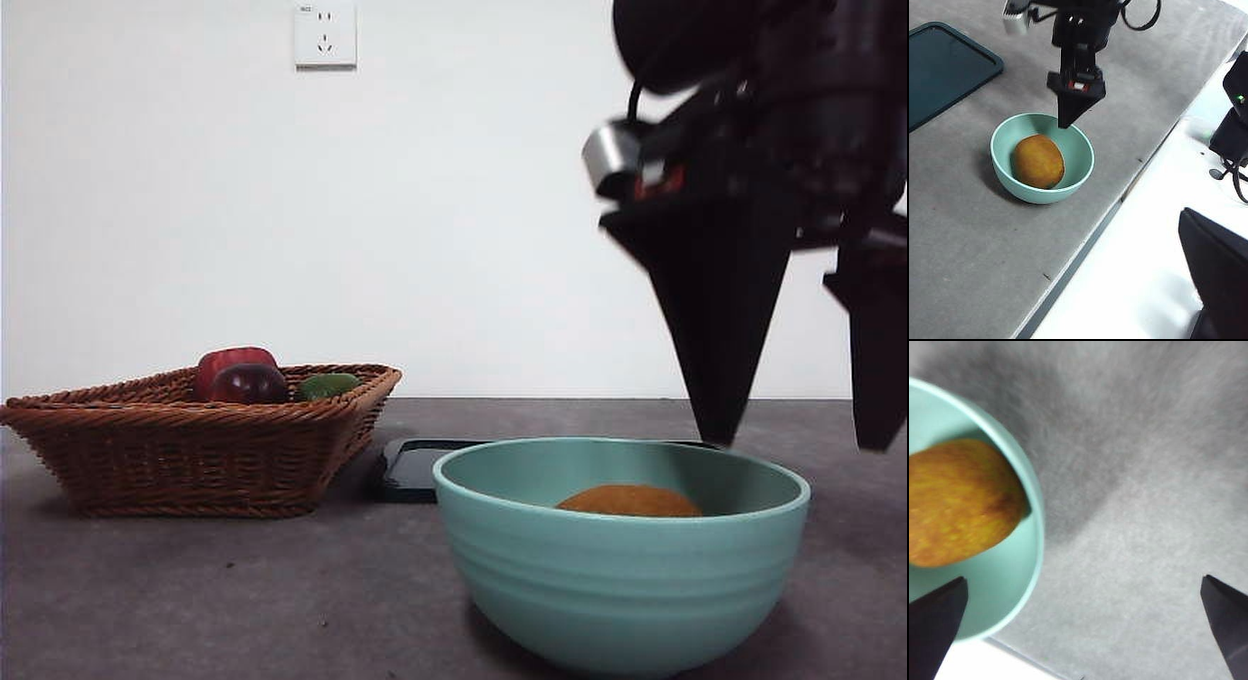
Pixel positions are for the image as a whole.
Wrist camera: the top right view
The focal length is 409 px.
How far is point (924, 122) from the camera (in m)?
0.540
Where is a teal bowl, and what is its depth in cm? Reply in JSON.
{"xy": [1004, 172], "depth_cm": 44.0}
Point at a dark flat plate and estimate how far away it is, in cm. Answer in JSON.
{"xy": [909, 78], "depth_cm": 59.1}
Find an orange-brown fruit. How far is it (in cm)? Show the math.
Pixel: (1038, 160)
Opposite edges: (1012, 162), (1063, 162)
Span in pixels = 1063 - 1012 = 51 px
Real span ≈ 5.9 cm
Depth = focal length · real span / span in pixels = 409 · 5.9 / 51 = 47.3 cm
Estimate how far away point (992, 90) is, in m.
0.606
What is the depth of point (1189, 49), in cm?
78.6
